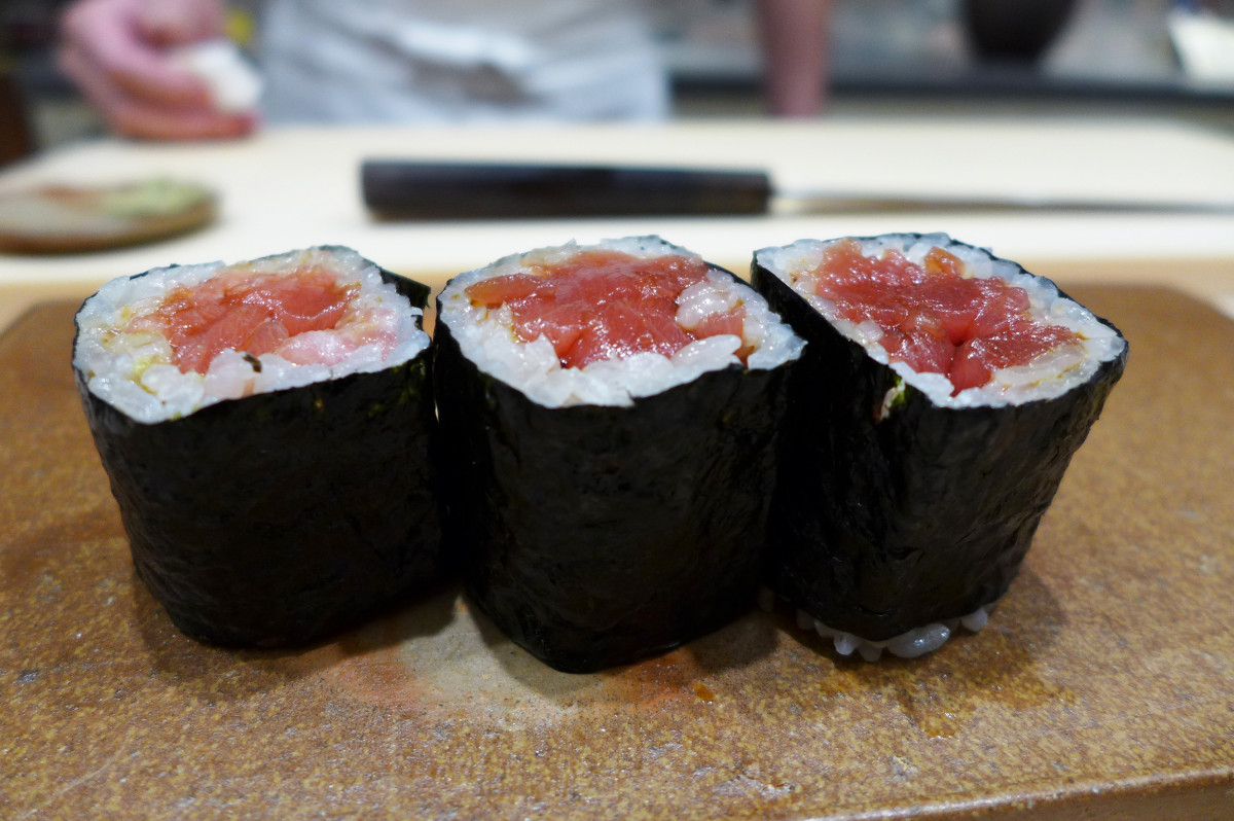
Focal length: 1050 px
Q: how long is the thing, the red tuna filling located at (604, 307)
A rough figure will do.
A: That's around 23 millimetres.
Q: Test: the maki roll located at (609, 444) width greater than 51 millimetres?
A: No
